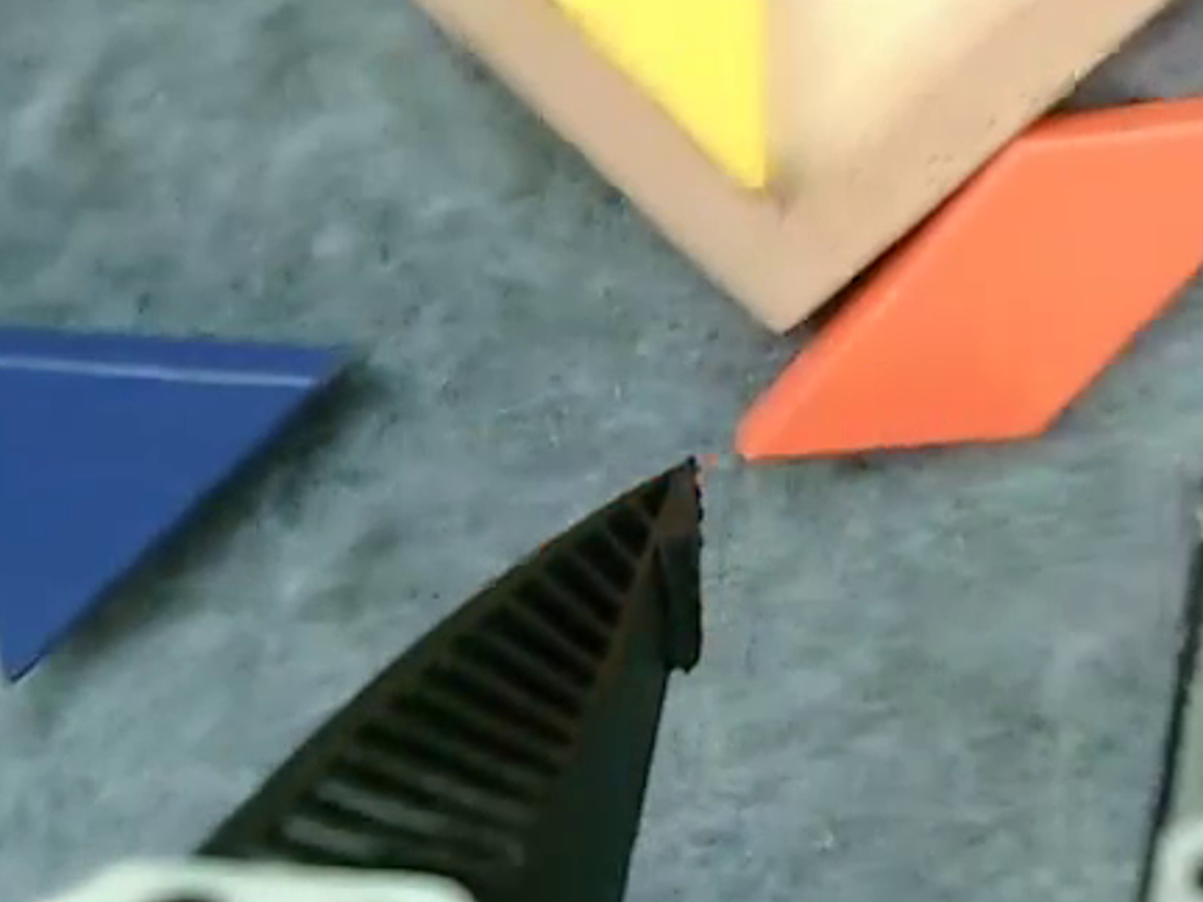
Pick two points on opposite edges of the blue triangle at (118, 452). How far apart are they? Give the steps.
Actual size ≈ 3.1 cm
Opposite edges: (2, 327), (184, 522)
Size in pixels = √((184 − 2)² + (522 − 327)²) = 267 px
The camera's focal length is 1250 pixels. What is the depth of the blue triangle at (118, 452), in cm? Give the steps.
Depth = focal length × actual size ÷ size in pixels = 1250 × 3.1 ÷ 267 = 14.5 cm
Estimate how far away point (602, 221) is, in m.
0.144
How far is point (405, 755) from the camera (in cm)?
8.8
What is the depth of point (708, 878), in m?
0.178
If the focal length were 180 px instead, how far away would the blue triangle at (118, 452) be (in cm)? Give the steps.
Depth = focal length × actual size ÷ size in pixels = 180 × 3.1 ÷ 267 = 2.1 cm
